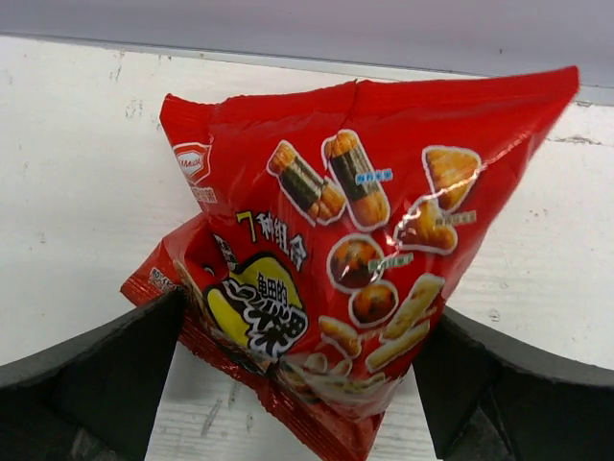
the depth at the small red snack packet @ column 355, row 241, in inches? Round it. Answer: 3in.
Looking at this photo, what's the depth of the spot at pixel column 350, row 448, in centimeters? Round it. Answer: 12cm.
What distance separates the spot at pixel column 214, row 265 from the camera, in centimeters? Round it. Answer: 11cm.
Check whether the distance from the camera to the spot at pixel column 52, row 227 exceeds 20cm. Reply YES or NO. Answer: NO.
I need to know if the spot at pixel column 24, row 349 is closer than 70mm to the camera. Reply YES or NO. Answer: NO.
